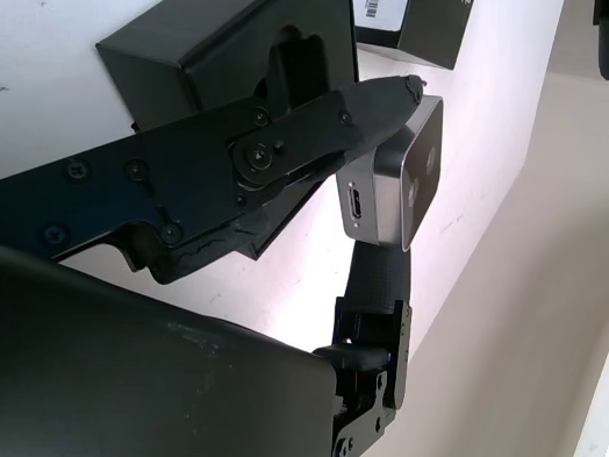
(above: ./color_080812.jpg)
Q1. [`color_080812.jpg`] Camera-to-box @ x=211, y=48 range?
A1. 5.5 in

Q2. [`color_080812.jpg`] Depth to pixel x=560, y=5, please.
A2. 32.9 in

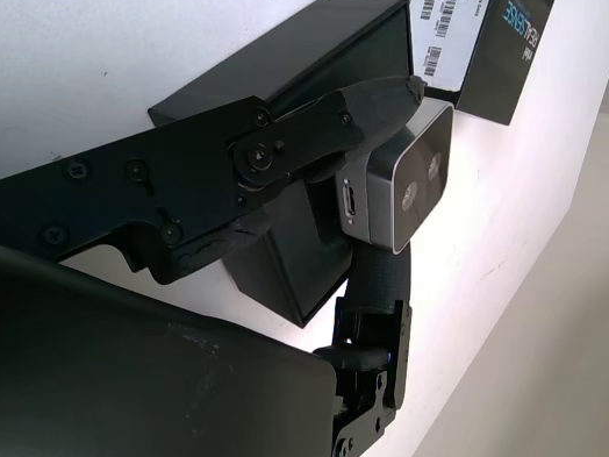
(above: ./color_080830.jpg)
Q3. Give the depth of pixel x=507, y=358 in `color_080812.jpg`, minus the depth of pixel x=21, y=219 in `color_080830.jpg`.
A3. 36.8 in

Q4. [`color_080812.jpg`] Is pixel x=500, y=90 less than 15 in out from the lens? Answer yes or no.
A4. no

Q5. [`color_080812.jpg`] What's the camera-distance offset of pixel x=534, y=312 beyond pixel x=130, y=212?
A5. 38.2 in

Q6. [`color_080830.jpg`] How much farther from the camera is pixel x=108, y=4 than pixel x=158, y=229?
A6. 2.0 in

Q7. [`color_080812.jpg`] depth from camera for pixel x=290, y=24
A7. 6.6 in

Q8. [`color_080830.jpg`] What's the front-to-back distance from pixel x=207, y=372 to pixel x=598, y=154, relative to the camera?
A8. 42.9 in

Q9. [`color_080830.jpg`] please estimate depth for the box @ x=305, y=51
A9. 6.1 in

